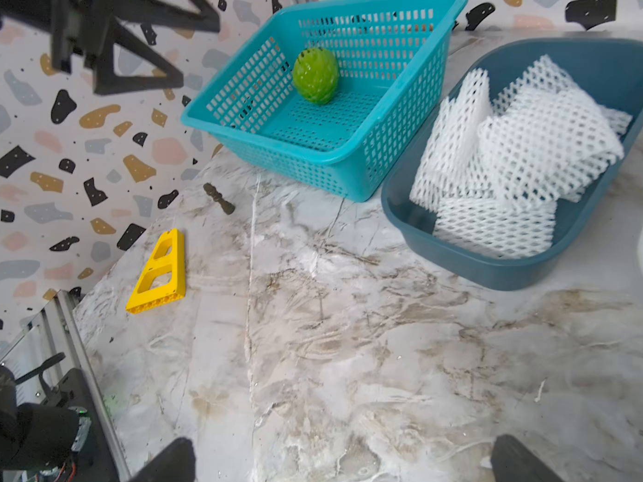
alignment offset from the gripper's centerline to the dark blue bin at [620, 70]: Right by 24.8 centimetres and up by 11.7 centimetres.
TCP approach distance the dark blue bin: 26.9 centimetres.
